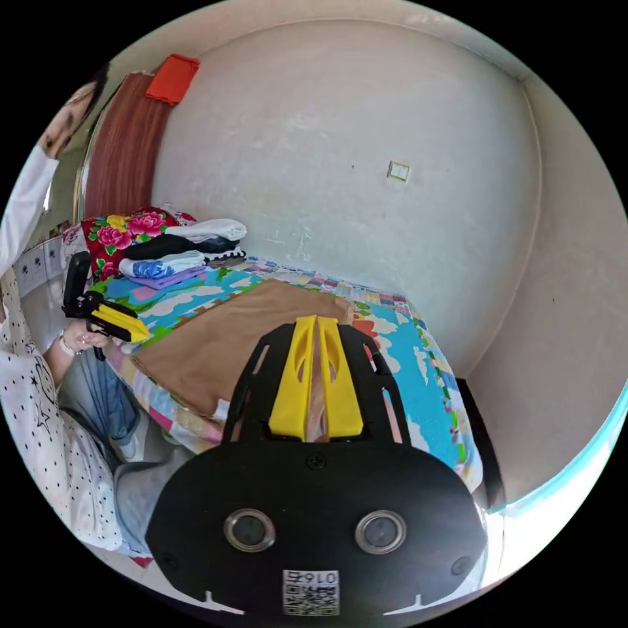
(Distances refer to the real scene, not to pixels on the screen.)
Going straight from the point at 227,374 to the point at 371,167 covers 151.7 cm.
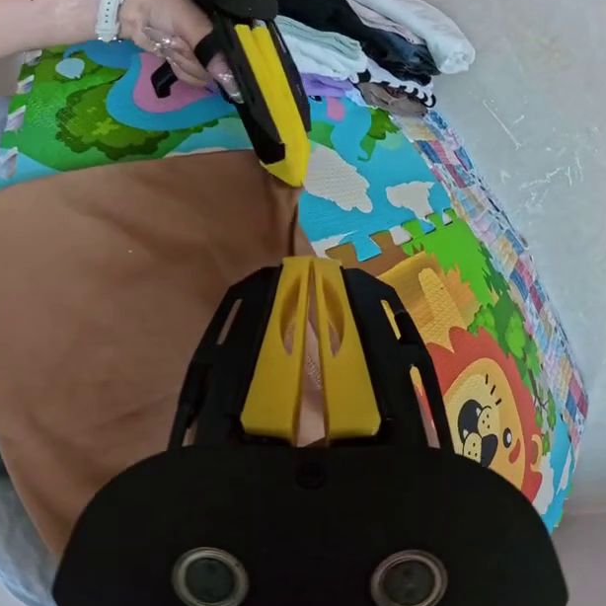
Going straight from the point at 263,192 to the point at 499,406 covers 57.1 cm.
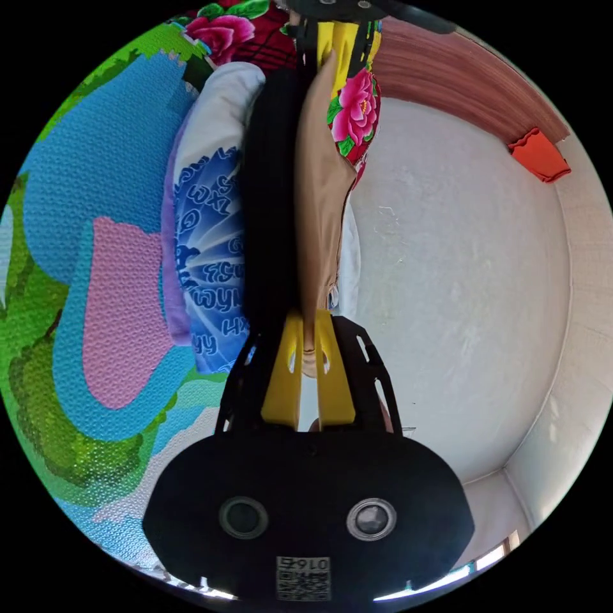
Going straight from the point at 369,216 to the point at 410,265 covers 35.4 cm.
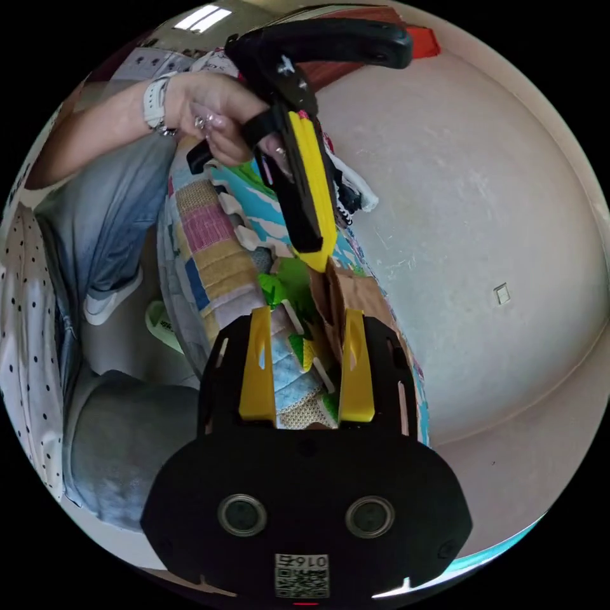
Going straight from the point at 233,209 to the point at 258,210 covers 6.6 cm.
